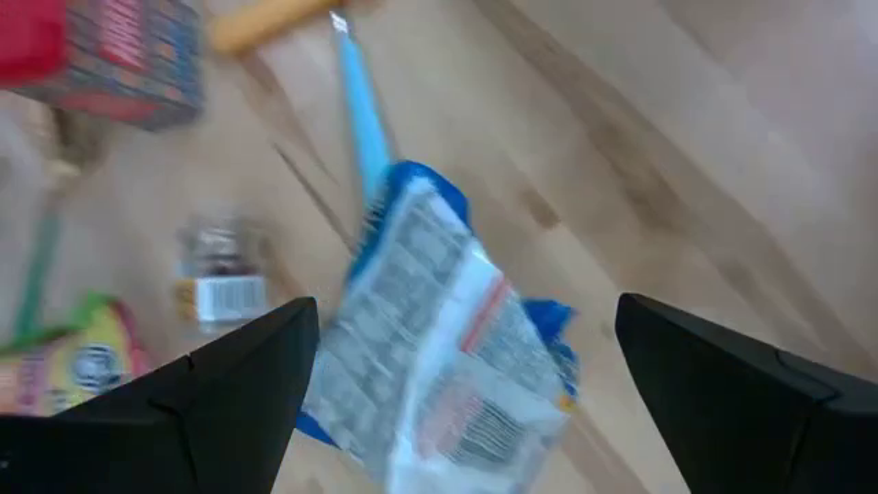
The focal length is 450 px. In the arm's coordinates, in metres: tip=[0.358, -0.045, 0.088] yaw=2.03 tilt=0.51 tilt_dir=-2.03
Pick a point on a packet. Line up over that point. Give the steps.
Packet: at (439, 364)
Where the gripper would land: (502, 309)
Gap right in the picture ≈ -0.020 m
Gap up in the picture ≈ -0.019 m
Picture right, in the arm's axes = (cos(yaw), sin(yaw)) = (cos(2.03), sin(2.03)) = (-0.443, 0.896)
Picture up, in the arm's axes = (-sin(yaw), cos(yaw)) = (-0.896, -0.443)
Move = gap right · picture right + gap up · picture up = -0.020 · (-0.443, 0.896) + (-0.019) · (-0.896, -0.443) = (0.026, -0.010) m
Goal = tip + move = (0.358, -0.045) + (0.026, -0.010) = (0.384, -0.055) m
Length of the move = √(0.026² + (-0.010)²) = 0.028 m
Lined up already (within 0.02 m)? 0.028 ≥ 0.02, so no
